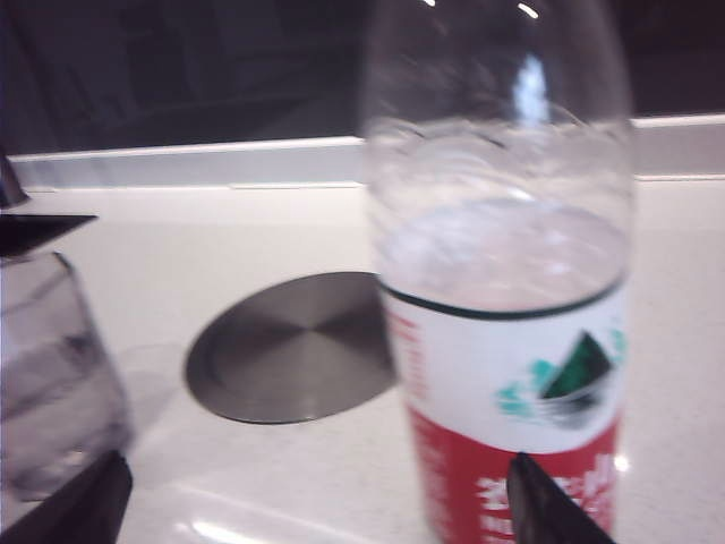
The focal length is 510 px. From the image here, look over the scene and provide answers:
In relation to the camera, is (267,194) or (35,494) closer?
(35,494)

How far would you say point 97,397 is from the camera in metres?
0.25

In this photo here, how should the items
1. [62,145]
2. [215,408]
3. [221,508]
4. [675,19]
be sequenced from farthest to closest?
[62,145]
[675,19]
[215,408]
[221,508]

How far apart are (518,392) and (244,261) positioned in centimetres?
39.2

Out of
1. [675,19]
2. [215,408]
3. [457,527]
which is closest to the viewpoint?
[457,527]

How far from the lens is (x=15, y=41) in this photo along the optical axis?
784 mm

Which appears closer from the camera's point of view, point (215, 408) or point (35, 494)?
point (35, 494)

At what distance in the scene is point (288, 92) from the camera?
647 millimetres

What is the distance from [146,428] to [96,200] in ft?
1.92

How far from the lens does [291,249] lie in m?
0.49

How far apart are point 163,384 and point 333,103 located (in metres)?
0.42

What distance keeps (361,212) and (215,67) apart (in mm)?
302

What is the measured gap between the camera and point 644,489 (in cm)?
21.4

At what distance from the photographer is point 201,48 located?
666 millimetres

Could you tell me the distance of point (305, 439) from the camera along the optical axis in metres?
0.27

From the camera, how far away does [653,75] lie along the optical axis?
0.50 m

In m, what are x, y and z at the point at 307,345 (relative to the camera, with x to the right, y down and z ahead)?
(-0.041, 0.050, 0.342)

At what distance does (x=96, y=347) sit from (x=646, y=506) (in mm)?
255

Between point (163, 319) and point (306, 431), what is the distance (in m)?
0.19

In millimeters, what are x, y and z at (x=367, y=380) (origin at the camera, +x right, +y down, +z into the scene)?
(-1, 64, 301)

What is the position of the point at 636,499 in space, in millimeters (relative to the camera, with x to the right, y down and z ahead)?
(108, 93, 210)

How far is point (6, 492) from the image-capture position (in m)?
0.23

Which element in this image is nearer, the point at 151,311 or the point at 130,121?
the point at 151,311
